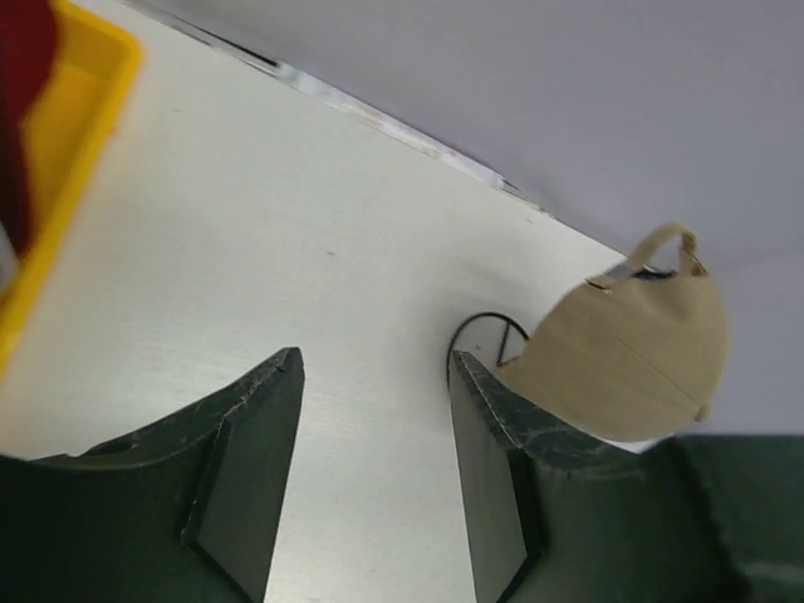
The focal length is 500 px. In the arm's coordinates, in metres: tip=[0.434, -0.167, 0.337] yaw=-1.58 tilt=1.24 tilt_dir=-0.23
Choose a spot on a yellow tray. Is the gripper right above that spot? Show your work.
Yellow tray: at (92, 106)
Spot straight below the gripper: (181, 417)
Gap right in the picture ≈ -0.104 m
Gap up in the picture ≈ 0.247 m
Picture right, in the arm's axes = (cos(yaw), sin(yaw)) = (cos(-1.58), sin(-1.58)) = (-0.009, -1.000)
Picture up, in the arm's axes = (-sin(yaw), cos(yaw)) = (1.000, -0.009)
Move = gap right × picture right + gap up × picture up = -0.104 × (-0.009, -1.000) + 0.247 × (1.000, -0.009) = (0.248, 0.102) m
Goal = tip + move = (0.434, -0.167) + (0.248, 0.102) = (0.682, -0.065) m
Distance to move = √(0.248² + 0.102²) = 0.268 m
Lined up (within 0.02 m)? 0.268 ≥ 0.02, so no
